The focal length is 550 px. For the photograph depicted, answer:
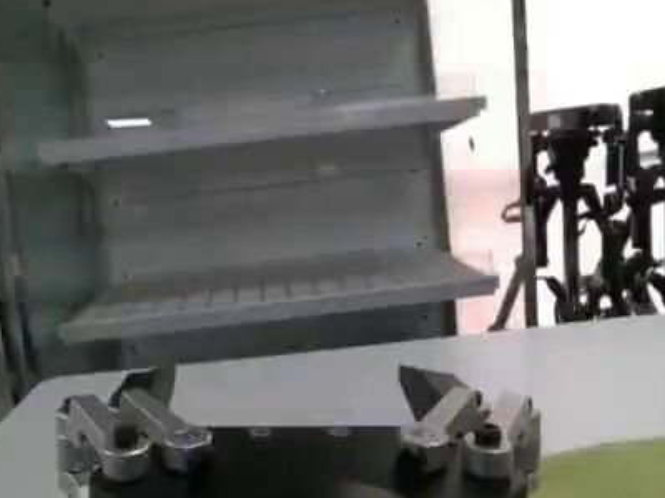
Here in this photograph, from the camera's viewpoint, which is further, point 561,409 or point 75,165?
point 75,165

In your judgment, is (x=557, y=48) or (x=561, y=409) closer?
(x=561, y=409)

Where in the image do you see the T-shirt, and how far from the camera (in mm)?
[662, 487], 344 mm

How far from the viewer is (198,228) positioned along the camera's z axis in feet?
4.64

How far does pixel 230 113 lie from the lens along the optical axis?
141.9 centimetres

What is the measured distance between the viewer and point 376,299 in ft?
3.71

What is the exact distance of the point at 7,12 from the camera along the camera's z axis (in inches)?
38.06

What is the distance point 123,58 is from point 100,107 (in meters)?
0.14

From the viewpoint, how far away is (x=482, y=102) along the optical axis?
113.0cm

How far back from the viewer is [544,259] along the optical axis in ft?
4.71

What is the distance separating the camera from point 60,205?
115.6 centimetres

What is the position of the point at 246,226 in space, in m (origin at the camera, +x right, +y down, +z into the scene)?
(-0.229, -0.059, 1.431)

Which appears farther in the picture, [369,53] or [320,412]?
[369,53]

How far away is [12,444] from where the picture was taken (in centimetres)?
45.7

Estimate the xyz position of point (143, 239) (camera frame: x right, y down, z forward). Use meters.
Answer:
(-0.499, -0.024, 1.395)

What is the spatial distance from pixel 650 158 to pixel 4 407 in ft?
5.79

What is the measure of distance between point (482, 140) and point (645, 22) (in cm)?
67.3

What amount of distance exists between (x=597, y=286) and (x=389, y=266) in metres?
0.44
